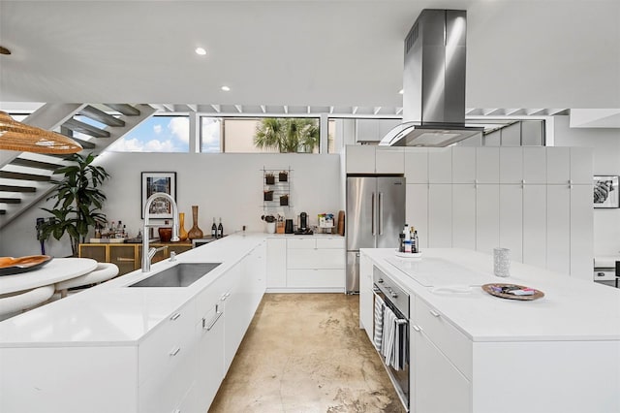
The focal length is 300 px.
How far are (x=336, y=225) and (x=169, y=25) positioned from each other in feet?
12.2

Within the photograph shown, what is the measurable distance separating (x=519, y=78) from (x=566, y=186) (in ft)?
9.30

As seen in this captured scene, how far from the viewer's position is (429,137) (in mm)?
2246

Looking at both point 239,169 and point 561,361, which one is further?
point 239,169

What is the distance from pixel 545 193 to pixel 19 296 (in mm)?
6332

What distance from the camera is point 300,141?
543cm

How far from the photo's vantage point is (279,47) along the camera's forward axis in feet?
7.79

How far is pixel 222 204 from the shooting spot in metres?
5.26

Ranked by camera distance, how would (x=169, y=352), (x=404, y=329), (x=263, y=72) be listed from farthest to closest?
(x=263, y=72)
(x=404, y=329)
(x=169, y=352)

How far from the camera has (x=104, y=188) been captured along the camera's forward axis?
515cm

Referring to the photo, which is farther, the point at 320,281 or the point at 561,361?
the point at 320,281

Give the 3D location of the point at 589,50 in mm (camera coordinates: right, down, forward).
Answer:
(2265, -1260, 2443)

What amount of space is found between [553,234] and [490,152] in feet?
5.39

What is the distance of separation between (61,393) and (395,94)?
3.61m

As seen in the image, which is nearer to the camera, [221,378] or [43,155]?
[221,378]

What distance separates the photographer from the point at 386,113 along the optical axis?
5465mm

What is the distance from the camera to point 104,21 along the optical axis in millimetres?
2039

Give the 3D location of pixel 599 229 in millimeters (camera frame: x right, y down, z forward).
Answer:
(5406, 426, 5637)

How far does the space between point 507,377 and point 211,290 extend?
60.0 inches

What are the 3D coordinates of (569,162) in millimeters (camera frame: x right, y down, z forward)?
(4076, -693, 4742)

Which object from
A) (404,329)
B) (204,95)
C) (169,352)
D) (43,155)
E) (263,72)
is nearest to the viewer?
(169,352)

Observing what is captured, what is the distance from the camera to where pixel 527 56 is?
2523mm

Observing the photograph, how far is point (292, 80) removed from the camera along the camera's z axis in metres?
3.06
